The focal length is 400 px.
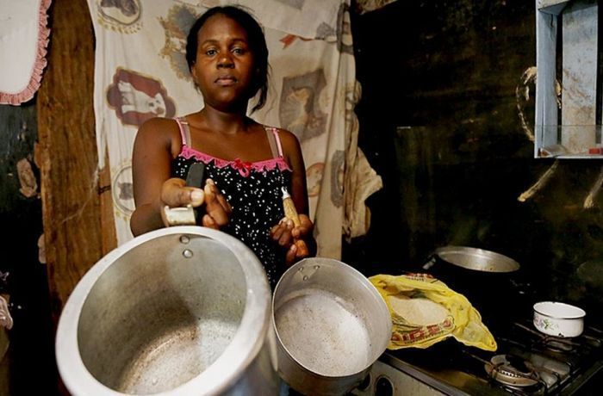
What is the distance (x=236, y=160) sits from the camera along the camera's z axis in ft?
3.19

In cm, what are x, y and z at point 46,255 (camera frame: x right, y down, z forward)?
(-85, 19, 133)

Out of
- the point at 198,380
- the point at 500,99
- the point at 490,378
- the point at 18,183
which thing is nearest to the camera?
the point at 198,380

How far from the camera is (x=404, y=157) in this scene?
198 cm

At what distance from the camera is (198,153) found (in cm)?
94

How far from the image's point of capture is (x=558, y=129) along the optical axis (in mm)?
1414

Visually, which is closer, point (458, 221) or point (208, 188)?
point (208, 188)

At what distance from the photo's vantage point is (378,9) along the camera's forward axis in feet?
6.61

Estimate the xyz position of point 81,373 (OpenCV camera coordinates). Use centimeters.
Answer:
(-24, 19, 43)

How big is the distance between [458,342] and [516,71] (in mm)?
1049

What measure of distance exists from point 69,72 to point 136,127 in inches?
10.8

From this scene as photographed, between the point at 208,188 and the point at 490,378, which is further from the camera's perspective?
the point at 490,378

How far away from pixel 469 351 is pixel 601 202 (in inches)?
27.7

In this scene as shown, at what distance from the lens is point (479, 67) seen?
5.45ft

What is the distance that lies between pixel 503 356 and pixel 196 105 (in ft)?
4.42

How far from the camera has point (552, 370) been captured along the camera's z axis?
112 centimetres

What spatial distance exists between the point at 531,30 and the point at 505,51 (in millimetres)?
110

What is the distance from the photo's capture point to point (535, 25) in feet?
4.84

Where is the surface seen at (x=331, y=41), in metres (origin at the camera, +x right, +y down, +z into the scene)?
(0.14, -0.76, 1.92)

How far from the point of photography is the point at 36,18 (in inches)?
49.4

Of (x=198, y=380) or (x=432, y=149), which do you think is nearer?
(x=198, y=380)

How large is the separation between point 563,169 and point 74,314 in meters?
1.58

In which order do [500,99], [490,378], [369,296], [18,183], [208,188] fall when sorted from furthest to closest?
[500,99] > [18,183] > [490,378] > [369,296] > [208,188]
